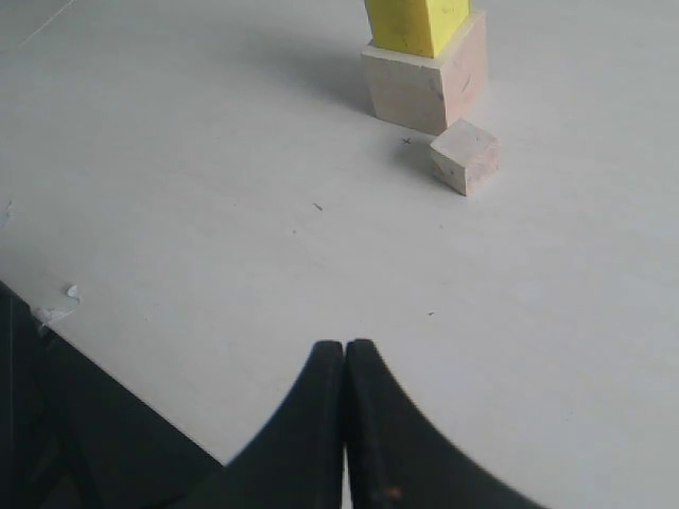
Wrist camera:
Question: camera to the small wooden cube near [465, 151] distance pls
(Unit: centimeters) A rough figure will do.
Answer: 42 centimeters

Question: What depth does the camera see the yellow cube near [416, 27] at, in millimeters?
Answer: 417 millimeters

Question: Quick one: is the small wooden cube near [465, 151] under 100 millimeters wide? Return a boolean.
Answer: true

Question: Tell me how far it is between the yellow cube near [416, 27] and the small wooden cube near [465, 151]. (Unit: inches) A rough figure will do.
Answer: 4 inches

